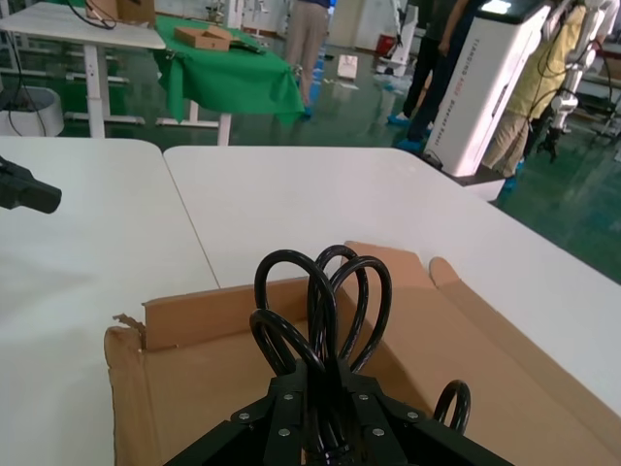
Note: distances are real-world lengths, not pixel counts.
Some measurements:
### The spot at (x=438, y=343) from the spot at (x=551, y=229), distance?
Approx. 255.4 centimeters.

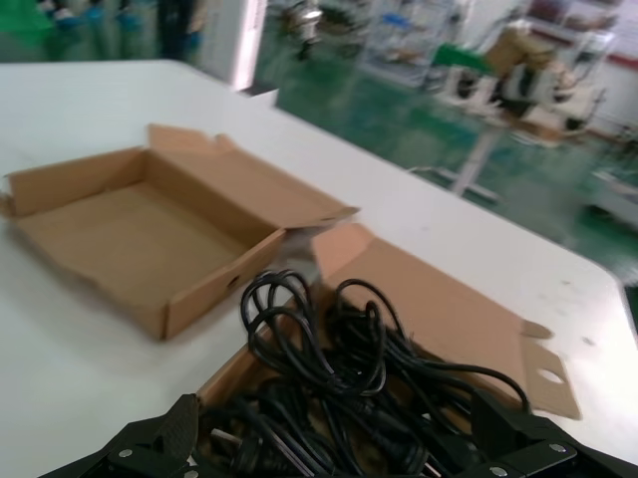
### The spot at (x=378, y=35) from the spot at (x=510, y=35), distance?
Approx. 346.3 centimeters.

